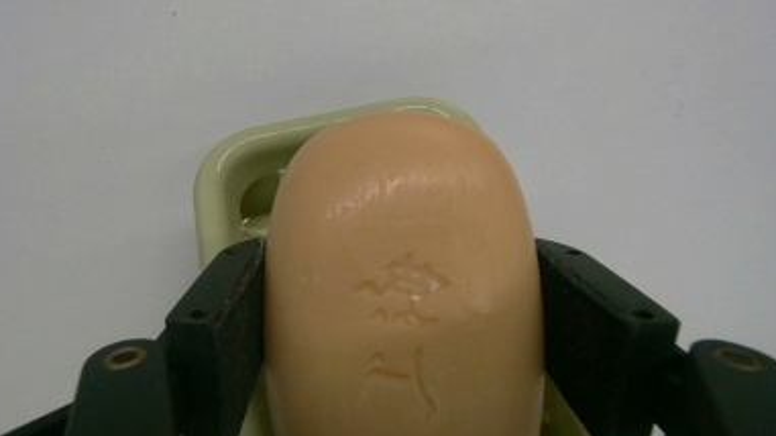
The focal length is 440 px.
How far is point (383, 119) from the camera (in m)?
0.088
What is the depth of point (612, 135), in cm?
16.6
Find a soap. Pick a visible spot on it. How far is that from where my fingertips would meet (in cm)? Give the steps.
Where the fingertips would meet: pixel (388, 274), depth ≈ 11.4 cm
Soap: pixel (406, 371), depth ≈ 7.4 cm
Ahead = object depth − fingertip depth = 7.4 − 11.4 = -4.0 cm
Right of the fingertips ≈ 0.0 cm
Down from the fingertips ≈ 1.4 cm
Total distance = √(ahead² + right² + down²) = √((-4.0)² + 0.0² + 1.4²) = 4.2 cm
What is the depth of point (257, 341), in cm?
8.5
